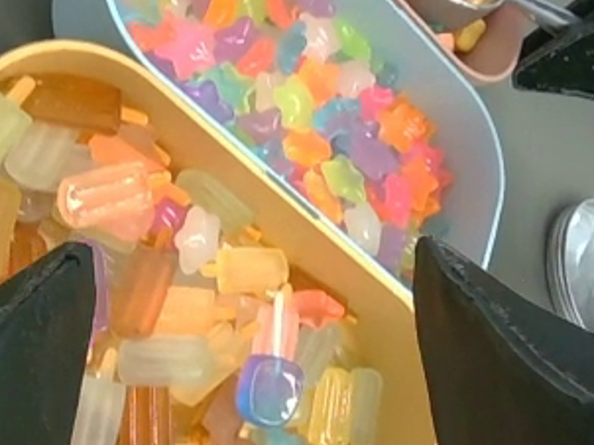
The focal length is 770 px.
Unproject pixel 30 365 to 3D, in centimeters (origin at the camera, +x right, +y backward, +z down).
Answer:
(-3.8, -10.8, 2.0)

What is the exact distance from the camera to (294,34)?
0.29 m

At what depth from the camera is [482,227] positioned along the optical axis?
0.32 metres

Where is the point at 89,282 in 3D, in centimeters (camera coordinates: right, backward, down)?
(-4.0, -14.6, 1.1)

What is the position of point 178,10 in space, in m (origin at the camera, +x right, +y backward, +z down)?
(-0.041, -0.256, -0.072)

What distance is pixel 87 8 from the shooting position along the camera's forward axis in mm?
216

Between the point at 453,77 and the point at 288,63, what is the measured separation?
0.07 meters

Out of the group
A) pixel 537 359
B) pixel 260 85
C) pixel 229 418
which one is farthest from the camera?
pixel 260 85

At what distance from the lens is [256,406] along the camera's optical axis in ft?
0.80

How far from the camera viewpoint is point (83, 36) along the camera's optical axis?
8.71 inches

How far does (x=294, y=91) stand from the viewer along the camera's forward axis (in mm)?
284

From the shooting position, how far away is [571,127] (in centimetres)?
45.8

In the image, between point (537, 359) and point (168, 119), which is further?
point (168, 119)

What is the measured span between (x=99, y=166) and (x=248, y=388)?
0.275ft

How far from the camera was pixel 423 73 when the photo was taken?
31.8cm

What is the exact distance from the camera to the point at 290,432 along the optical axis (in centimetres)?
26.1

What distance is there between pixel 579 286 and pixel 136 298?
275 millimetres

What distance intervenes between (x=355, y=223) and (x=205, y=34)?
9.0 centimetres

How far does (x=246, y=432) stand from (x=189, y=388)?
0.084 feet

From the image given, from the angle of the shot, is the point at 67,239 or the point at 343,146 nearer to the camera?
the point at 67,239

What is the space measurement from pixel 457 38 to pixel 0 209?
9.42 inches

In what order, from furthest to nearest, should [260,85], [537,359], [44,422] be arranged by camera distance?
[260,85] → [44,422] → [537,359]

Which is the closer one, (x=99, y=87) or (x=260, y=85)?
(x=99, y=87)
